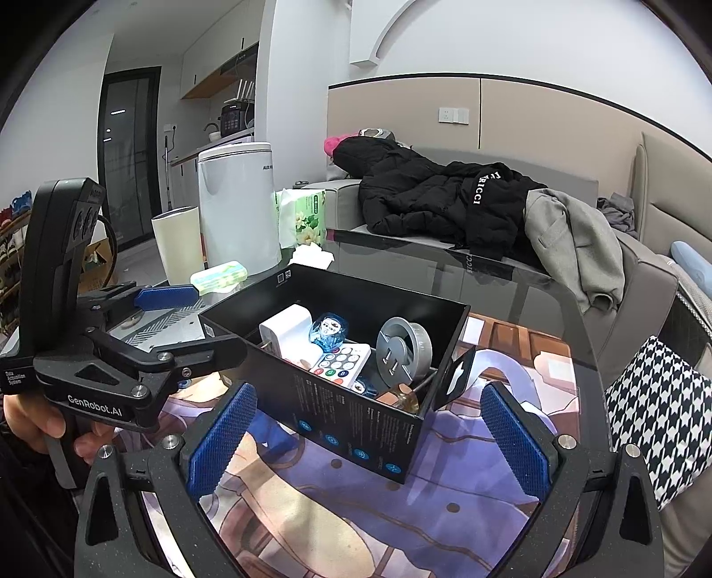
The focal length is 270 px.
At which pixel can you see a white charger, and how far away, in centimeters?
(287,329), 22.7 centimeters

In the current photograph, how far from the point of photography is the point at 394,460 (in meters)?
0.14

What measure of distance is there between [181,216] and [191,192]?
2441 mm

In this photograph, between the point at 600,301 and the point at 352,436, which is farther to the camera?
the point at 600,301

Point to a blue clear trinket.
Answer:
[329, 336]

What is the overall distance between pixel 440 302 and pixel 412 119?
1535mm

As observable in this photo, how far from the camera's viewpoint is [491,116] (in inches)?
41.60

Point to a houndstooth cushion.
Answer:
[654,409]

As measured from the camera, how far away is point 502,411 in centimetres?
8.7

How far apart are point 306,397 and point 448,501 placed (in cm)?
11.2

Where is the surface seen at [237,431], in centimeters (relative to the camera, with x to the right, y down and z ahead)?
(-5.0, 4.7, 8.8)

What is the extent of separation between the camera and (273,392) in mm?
166

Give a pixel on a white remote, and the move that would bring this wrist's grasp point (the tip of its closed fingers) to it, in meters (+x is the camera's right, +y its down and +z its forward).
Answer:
(341,360), offset (-0.024, 0.006, 0.091)

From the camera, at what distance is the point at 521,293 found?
1.305ft

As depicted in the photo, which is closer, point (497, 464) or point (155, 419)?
point (155, 419)

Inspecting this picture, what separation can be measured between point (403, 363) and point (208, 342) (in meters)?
0.14

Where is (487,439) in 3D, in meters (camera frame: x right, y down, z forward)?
(0.089, 0.099, 0.175)

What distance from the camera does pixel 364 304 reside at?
9.74 inches

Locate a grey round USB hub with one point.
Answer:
(403, 351)

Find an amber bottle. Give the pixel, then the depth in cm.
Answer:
(403, 396), 18.5 cm

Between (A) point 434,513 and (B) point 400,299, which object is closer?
(A) point 434,513

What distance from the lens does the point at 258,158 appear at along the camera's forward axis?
0.36m

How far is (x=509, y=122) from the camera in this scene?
1019 mm
